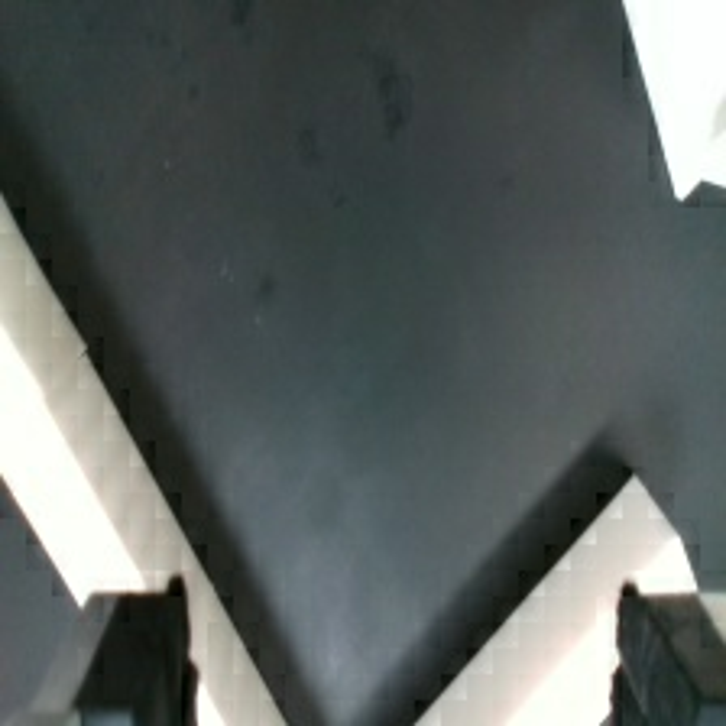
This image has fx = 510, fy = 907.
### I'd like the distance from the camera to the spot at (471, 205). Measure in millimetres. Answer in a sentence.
Relative to the camera, the spot at (471, 205) sits at a depth of 187 millimetres.

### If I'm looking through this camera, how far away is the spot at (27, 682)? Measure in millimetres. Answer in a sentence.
The camera is separated from the spot at (27, 682) by 210 millimetres.

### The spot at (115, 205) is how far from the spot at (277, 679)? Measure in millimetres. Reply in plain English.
Straight-line distance, the spot at (277, 679) to the spot at (115, 205): 123 millimetres.

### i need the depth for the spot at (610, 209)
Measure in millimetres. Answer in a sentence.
As far as I can tell, the spot at (610, 209) is 189 millimetres from the camera.

